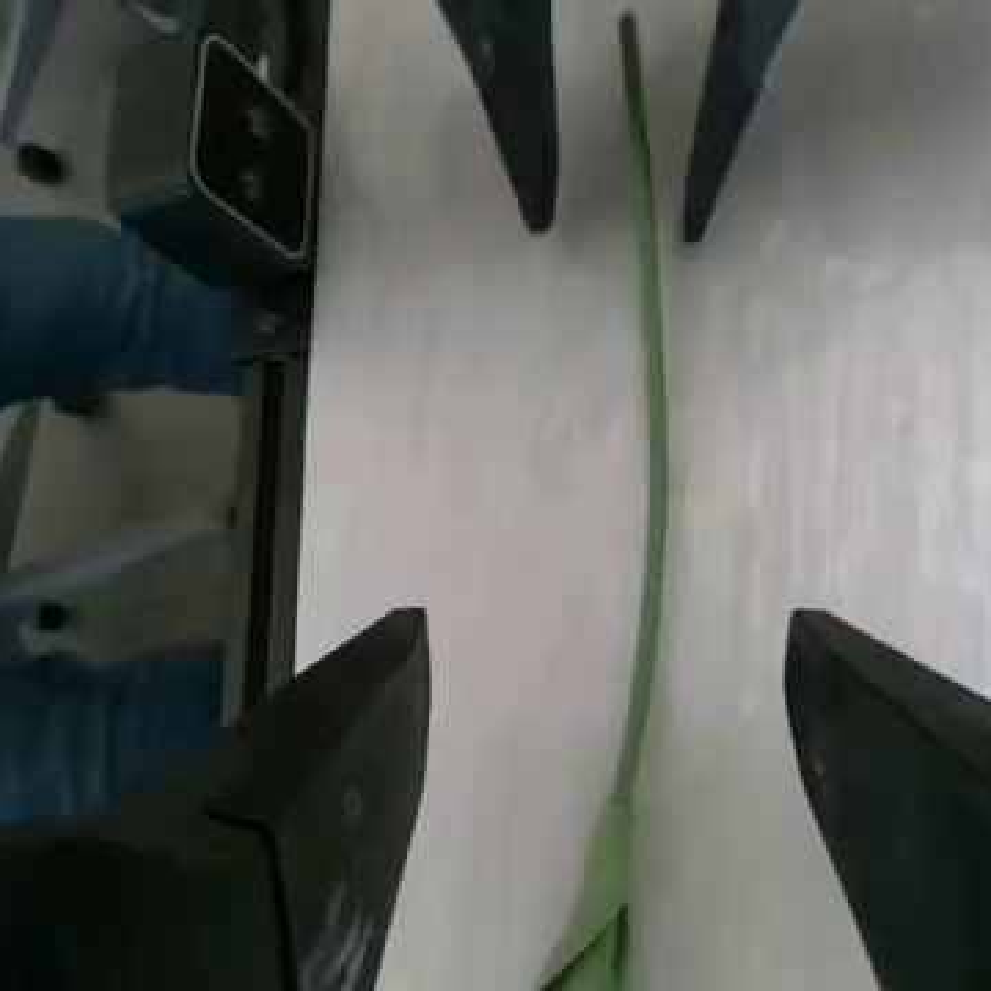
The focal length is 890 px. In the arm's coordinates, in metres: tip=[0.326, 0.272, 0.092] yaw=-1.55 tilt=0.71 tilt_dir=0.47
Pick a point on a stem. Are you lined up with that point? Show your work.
Stem: at (656, 524)
Spot straight below the gripper: (724, 689)
Offset right in the picture ≈ -0.012 m
Offset up in the picture ≈ 0.035 m
Picture right, in the arm's axes = (cos(yaw), sin(yaw)) = (cos(-1.55), sin(-1.55)) = (0.021, -1.000)
Picture up, in the arm's axes = (-sin(yaw), cos(yaw)) = (1.000, 0.021)
Move = offset right * picture right + offset up * picture up = -0.012 * (0.021, -1.000) + 0.035 * (1.000, 0.021) = (0.035, 0.013) m
Goal = tip + move = (0.326, 0.272) + (0.035, 0.013) = (0.361, 0.285) m
Length of the move = sqrt(0.035^2 + 0.013^2) = 0.037 m
Lined up (within 0.02 m)? 0.037 >= 0.02, so no
